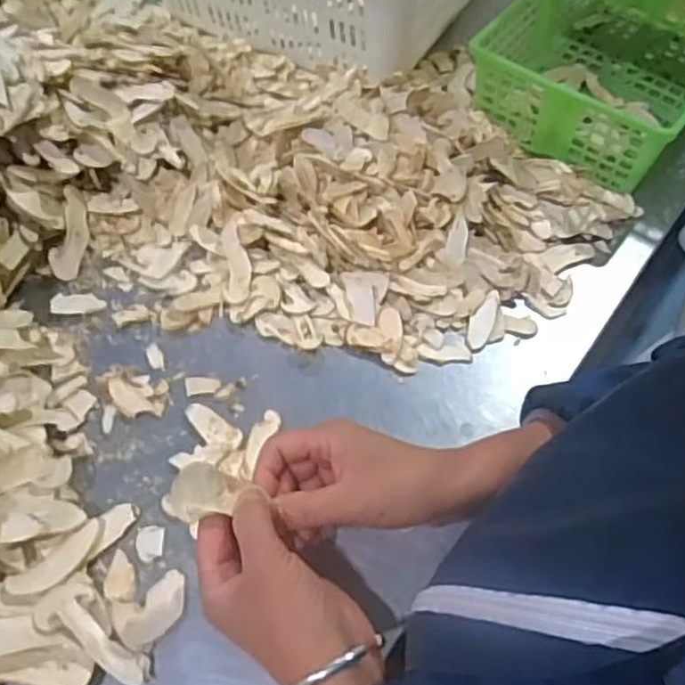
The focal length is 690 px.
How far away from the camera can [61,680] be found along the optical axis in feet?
1.44

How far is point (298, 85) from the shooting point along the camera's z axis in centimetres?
77.1

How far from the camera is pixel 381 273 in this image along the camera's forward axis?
0.61 metres

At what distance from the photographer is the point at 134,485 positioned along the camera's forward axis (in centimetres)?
52.5

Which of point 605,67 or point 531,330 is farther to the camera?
point 605,67

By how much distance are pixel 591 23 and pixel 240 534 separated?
804mm

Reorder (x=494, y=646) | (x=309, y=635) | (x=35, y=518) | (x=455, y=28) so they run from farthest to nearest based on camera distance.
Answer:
1. (x=455, y=28)
2. (x=35, y=518)
3. (x=309, y=635)
4. (x=494, y=646)

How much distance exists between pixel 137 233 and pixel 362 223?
208mm

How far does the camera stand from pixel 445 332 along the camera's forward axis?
594mm

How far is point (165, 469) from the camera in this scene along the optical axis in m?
0.53

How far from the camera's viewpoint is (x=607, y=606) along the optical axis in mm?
244

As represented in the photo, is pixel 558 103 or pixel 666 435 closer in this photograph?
pixel 666 435

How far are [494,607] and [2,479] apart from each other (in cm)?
33.5

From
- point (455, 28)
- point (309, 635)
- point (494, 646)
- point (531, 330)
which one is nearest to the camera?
point (494, 646)

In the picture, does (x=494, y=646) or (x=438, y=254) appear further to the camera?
(x=438, y=254)

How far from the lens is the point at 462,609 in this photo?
0.30 meters

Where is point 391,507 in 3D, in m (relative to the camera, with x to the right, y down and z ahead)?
(0.031, 0.100, 0.429)

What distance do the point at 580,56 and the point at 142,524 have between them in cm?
72.4

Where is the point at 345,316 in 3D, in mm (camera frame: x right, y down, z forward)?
(3, -23, 597)

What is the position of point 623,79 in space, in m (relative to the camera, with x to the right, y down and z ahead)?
(0.342, -0.320, 0.799)

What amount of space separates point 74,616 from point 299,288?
0.29 metres

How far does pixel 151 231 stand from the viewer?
0.65 m

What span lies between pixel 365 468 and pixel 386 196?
307 mm
